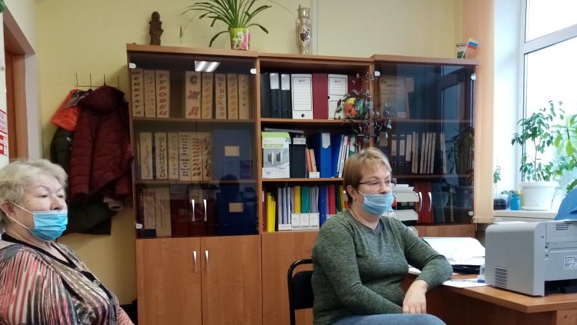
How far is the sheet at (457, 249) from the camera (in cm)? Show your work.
Edges: (429, 245), (484, 247)
True size ≈ 23.2 cm
Size in the image = √((484 - 429)² + (247 - 245)²) = 55 px
Focal length ≈ 490 px
Distance from the camera = focal length × true size / size in the image = 490 × 23.2 / 55 = 206.7 cm
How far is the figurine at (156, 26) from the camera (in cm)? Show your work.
Edges: (156, 11), (156, 45)
True size ≈ 22.1 cm
Size in the image = 45 - 11 = 34 px
Distance from the camera = focal length × true size / size in the image = 490 × 22.1 / 34 = 318.5 cm
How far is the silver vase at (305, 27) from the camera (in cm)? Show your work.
Edges: (304, 6), (302, 54)
True size ≈ 33.9 cm
Size in the image = √((304 - 302)² + (54 - 6)²) = 48 px
Distance from the camera = focal length × true size / size in the image = 490 × 33.9 / 48 = 346.1 cm
